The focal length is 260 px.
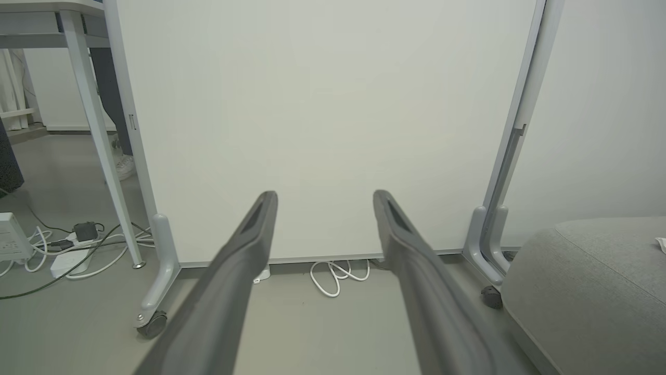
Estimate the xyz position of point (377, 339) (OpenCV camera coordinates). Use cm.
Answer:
(11.1, 40.7, 64.2)

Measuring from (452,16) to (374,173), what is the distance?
0.426m

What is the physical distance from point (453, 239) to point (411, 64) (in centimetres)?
57.4

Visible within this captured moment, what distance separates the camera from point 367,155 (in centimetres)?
70.0

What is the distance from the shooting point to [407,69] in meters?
0.625

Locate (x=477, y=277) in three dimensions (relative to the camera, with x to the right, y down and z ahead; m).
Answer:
(0.485, 0.328, 0.851)

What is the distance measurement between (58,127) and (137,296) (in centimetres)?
312.0

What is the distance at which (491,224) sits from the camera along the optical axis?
0.844 metres

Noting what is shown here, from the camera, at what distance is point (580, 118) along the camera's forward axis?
0.729 m

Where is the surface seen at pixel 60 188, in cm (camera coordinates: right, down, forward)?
(-157.5, 4.8, 138.2)

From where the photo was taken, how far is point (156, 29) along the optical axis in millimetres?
533

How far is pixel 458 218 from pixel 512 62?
46.7 cm

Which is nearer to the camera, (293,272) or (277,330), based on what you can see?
(277,330)

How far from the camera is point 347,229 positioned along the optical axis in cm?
78.4

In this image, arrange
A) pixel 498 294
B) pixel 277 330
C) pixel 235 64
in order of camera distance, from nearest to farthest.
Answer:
pixel 235 64
pixel 277 330
pixel 498 294

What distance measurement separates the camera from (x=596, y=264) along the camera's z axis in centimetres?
42.5

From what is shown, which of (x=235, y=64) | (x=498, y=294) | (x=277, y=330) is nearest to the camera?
(x=235, y=64)

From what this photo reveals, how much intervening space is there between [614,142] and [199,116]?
1.236 meters

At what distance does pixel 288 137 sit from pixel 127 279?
0.705 metres

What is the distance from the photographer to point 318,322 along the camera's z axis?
68.0 centimetres

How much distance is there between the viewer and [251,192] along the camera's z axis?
70.0cm

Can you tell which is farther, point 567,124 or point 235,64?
point 567,124

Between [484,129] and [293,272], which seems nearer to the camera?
[484,129]
